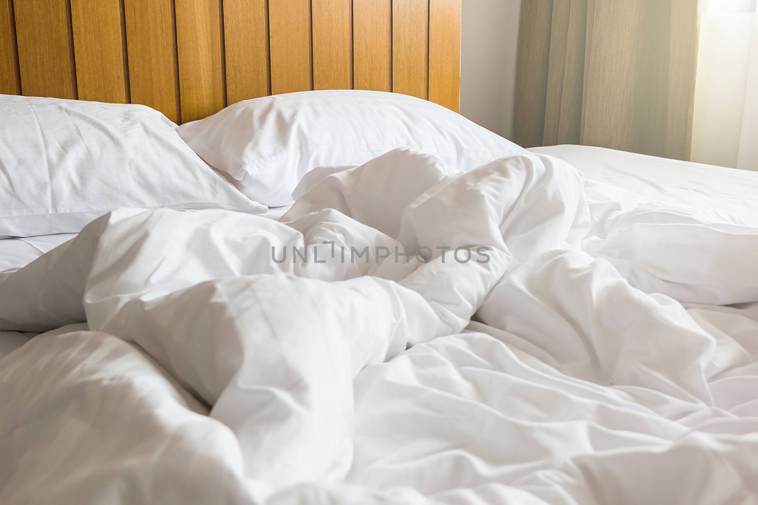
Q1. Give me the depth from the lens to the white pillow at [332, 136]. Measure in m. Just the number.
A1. 1.662

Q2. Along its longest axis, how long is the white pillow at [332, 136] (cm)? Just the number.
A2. 63.0

